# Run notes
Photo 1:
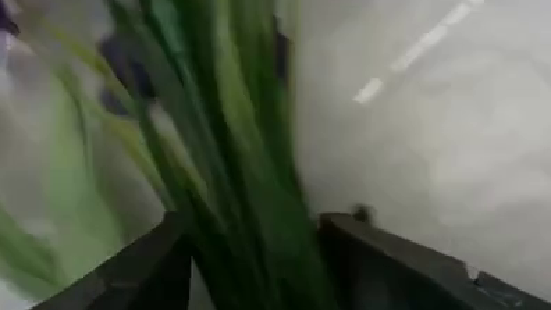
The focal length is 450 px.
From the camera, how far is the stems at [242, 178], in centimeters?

9.7 cm

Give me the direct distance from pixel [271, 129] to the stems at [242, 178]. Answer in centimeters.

1.3 cm

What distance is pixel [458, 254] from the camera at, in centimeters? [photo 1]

9.9 cm

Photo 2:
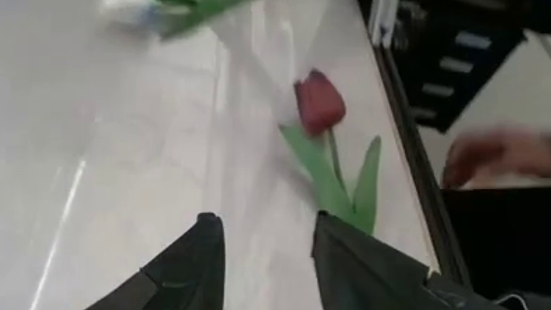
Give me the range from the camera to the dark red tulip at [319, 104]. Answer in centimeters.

33.8 cm

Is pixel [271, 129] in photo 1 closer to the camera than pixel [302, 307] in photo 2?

yep

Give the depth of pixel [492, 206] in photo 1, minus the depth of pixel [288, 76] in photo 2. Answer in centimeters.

-30.1 cm

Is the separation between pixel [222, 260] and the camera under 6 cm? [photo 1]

nope

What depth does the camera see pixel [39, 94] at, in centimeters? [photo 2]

29.9 cm

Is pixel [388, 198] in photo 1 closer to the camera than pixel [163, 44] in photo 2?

yep

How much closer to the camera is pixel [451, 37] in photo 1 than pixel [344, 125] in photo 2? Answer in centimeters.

27.7 cm

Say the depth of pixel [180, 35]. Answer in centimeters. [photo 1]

9.9 cm

